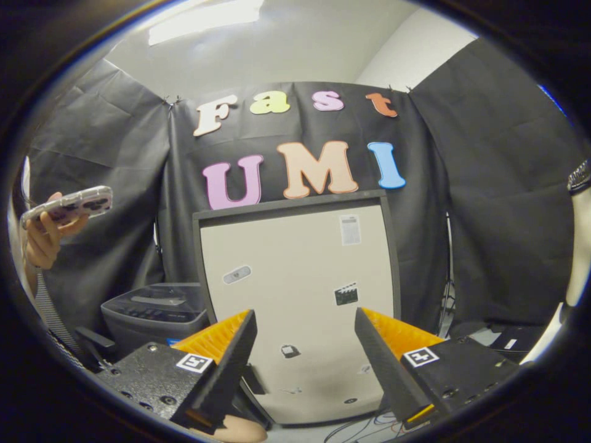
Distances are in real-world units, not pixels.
The segment joining point (446, 131) and point (357, 171) has a length of 30.4 in.
The depth at point (180, 310) is 16.0 in.
Relative to the camera, point (346, 141) is deeper than point (294, 333) by 23.5 in.
The distance between the lens and point (357, 171) is 35.4 in.
The distance between the lens and point (301, 208) is 14.2 in.
The distance between the camera and point (446, 131) comes out to 35.3 in.
The estimated distance from point (301, 208) to point (180, 310) is 16.6 in.
